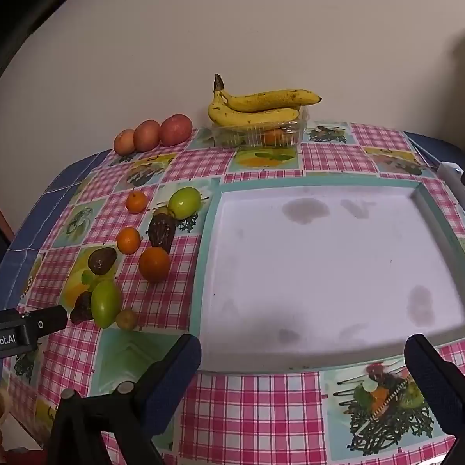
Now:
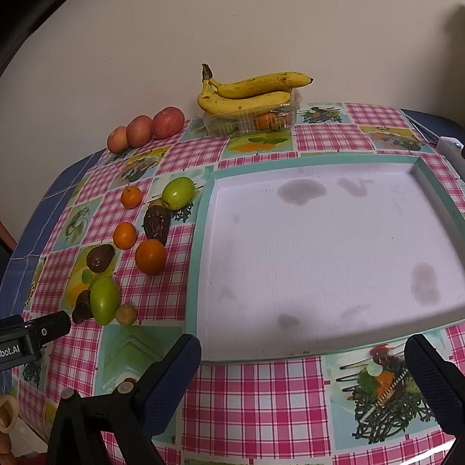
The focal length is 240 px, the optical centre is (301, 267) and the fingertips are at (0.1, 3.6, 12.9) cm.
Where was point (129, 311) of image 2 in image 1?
[130, 317]
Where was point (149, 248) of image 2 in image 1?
[154, 255]
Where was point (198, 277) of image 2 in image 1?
[202, 289]
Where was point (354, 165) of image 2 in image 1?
[357, 187]
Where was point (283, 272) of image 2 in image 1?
[285, 289]
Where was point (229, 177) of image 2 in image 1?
[235, 191]
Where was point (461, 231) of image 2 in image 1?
[457, 256]
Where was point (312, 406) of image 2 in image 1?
[309, 418]
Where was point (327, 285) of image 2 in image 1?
[327, 303]
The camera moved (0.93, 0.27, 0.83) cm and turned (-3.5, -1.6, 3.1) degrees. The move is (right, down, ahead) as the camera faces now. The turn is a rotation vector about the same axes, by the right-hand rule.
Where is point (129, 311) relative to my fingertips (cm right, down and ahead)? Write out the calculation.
In image 1: (130, 317)
Lens distortion: too large to triangulate
Estimated depth ≈ 19.4 cm
Right of the camera ≈ -17.4 cm
Down from the camera ≈ 4.5 cm
From the fingertips = (right, down, depth) − fingertips = (-17.4, 4.5, 19.4) − (0.1, 3.6, 12.9) = (-17.5, 0.9, 6.5) cm
Between the fingers? no
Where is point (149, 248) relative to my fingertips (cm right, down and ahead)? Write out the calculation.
In image 1: (154, 255)
Lens distortion: too large to triangulate
Estimated depth ≈ 21.5 cm
Right of the camera ≈ -16.0 cm
Down from the camera ≈ -2.0 cm
From the fingertips = (right, down, depth) − fingertips = (-16.0, -2.0, 21.5) − (0.1, 3.6, 12.9) = (-16.1, -5.6, 8.6) cm
Between the fingers? no
